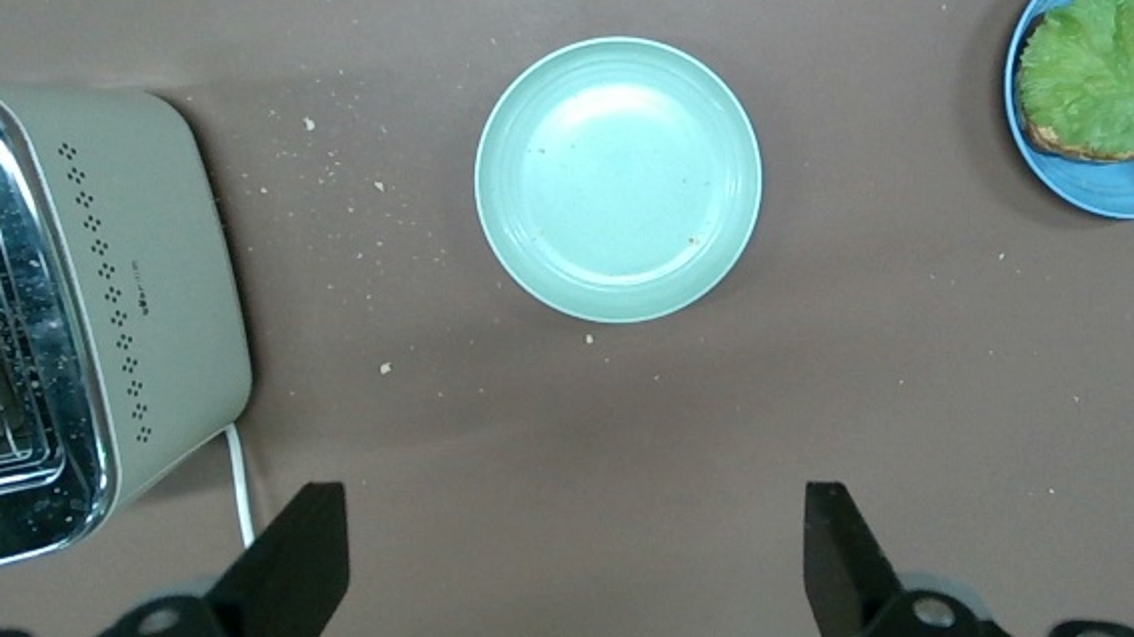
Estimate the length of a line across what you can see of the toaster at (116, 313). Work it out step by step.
True size ≈ 24.9 cm
Endpoints: (116, 91), (116, 509)
Size in the image = 509 − 91 = 418 px
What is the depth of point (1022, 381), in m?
0.586
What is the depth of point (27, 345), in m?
0.379
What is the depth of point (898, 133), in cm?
56.5
